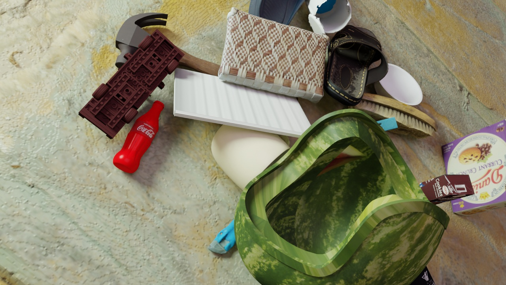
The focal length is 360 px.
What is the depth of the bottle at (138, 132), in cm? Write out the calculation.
Edges: (159, 101), (121, 170)
True size ~ 11.8 cm
Size in the image = sqrt((159 - 121)**2 + (170 - 101)**2) = 79 px
Depth = focal length * true size / size in the image = 360 * 11.8 / 79 = 53.8 cm
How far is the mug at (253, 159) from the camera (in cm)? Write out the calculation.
Edges: (229, 178), (278, 135)
True size ~ 10.1 cm
Size in the image = sqrt((278 - 229)**2 + (178 - 135)**2) = 65 px
Depth = focal length * true size / size in the image = 360 * 10.1 / 65 = 55.9 cm
